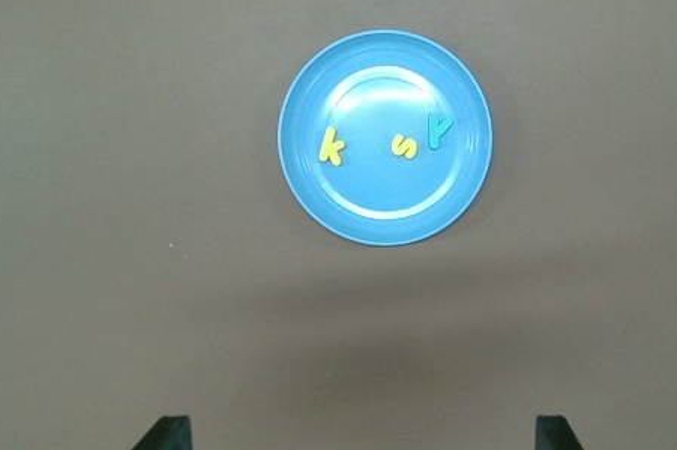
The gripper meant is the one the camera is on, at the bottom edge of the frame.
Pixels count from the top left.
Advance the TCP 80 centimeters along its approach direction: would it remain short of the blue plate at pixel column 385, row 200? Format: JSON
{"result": false}
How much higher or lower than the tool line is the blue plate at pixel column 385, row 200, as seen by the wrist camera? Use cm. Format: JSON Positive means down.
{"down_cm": -3.6}
